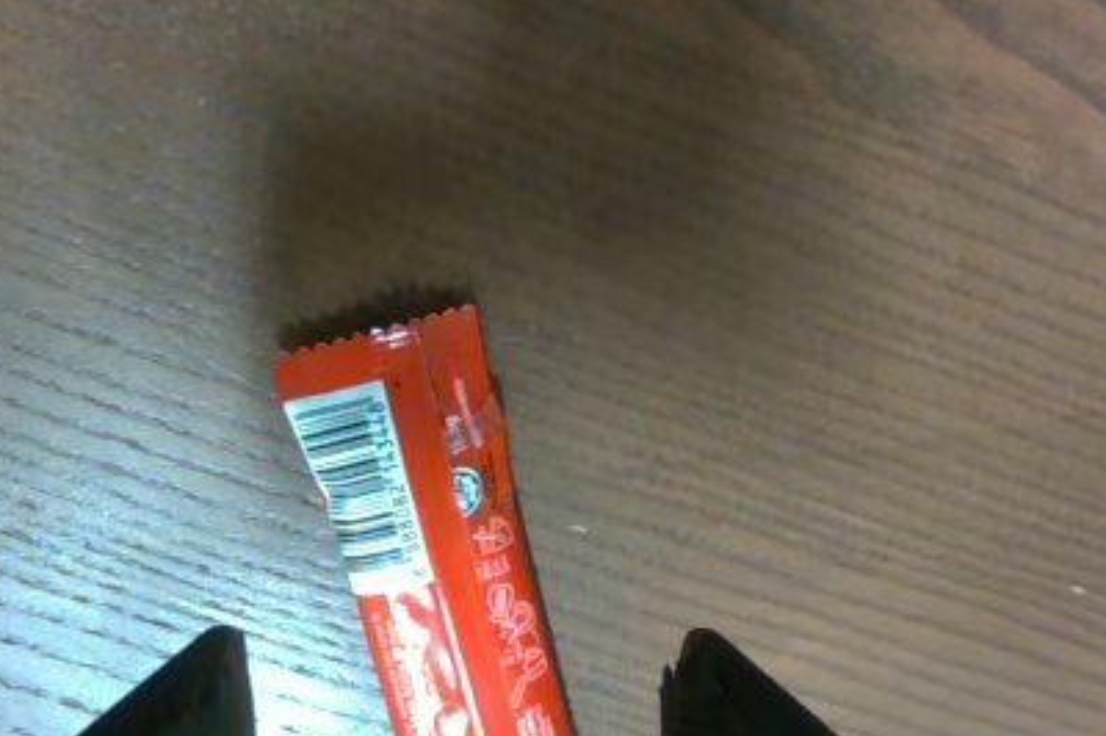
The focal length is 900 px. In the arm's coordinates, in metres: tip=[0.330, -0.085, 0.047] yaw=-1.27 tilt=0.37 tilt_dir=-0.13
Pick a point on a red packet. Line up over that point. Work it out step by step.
Red packet: at (385, 391)
Spot straight below the gripper: (396, 534)
Error right in the picture ~ -0.002 m
Error up in the picture ~ 0.023 m
Picture right, in the arm's axes = (cos(yaw), sin(yaw)) = (cos(-1.27), sin(-1.27)) = (0.296, -0.955)
Picture up, in the arm's axes = (-sin(yaw), cos(yaw)) = (0.955, 0.296)
Move = error right * picture right + error up * picture up = -0.002 * (0.296, -0.955) + 0.023 * (0.955, 0.296) = (0.021, 0.009) m
New position = tip + move = (0.330, -0.085) + (0.021, 0.009) = (0.351, -0.076) m
Distance to move = sqrt(0.021**2 + 0.009**2) = 0.023 m
Lined up before the move (within 0.02 m)? 0.023 >= 0.02, so no
